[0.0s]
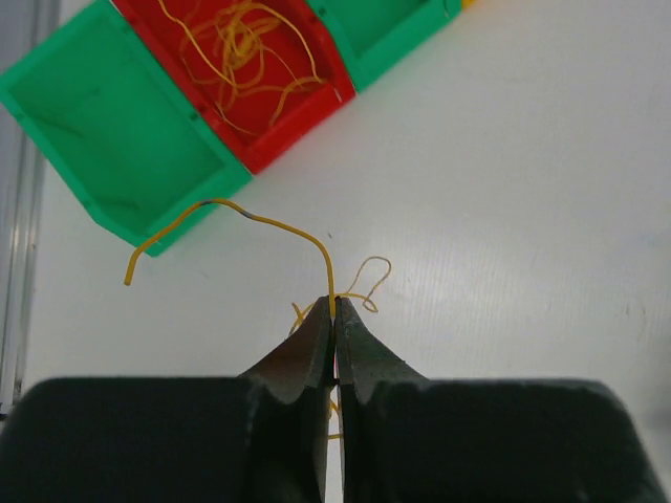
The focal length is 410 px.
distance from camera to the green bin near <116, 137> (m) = 0.397
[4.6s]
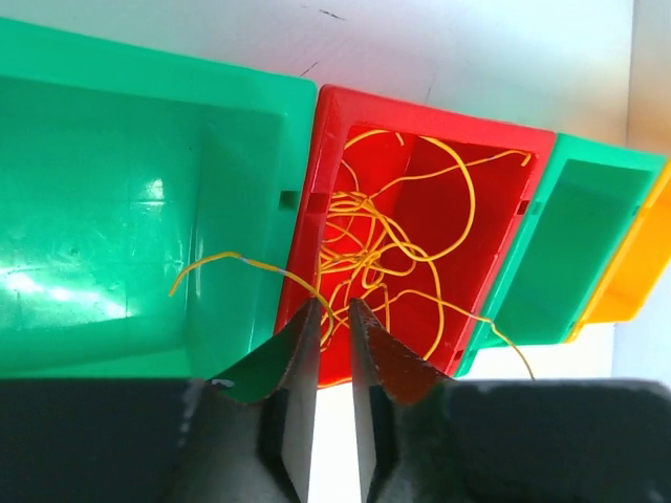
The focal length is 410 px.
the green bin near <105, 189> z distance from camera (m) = 0.167
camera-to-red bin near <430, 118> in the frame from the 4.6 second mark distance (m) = 0.137
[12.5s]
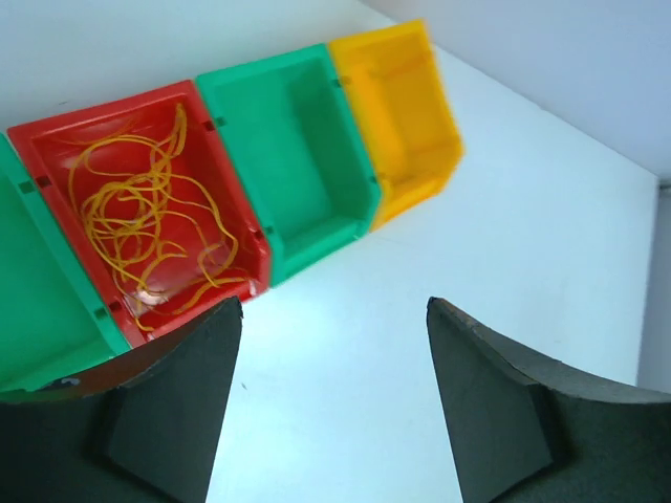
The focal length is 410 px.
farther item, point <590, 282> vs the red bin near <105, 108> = point <590, 282>
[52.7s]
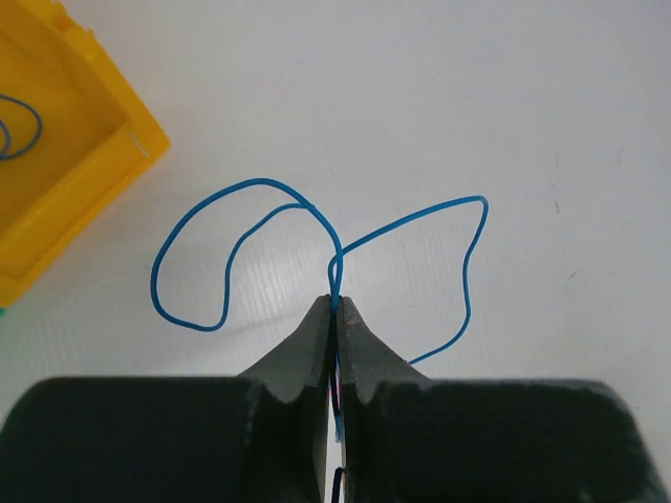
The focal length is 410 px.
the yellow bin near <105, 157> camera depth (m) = 0.206
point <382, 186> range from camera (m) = 0.315
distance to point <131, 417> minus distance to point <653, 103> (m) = -0.402
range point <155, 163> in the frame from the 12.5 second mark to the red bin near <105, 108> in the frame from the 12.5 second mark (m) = 0.072
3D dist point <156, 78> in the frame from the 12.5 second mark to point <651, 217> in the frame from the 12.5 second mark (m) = 0.914
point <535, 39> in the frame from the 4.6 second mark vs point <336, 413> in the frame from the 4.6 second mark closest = point <535, 39> in the frame from the 4.6 second mark
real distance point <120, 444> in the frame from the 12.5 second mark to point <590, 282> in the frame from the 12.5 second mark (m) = 0.797
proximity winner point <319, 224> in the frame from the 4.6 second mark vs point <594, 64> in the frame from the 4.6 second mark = point <319, 224> in the frame from the 4.6 second mark
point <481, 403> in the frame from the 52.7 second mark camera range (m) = 0.032
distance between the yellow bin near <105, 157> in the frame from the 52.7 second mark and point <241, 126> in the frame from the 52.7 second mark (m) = 0.094
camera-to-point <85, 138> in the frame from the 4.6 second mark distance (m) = 0.155
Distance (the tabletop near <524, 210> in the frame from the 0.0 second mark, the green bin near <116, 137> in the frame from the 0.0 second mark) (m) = 0.403
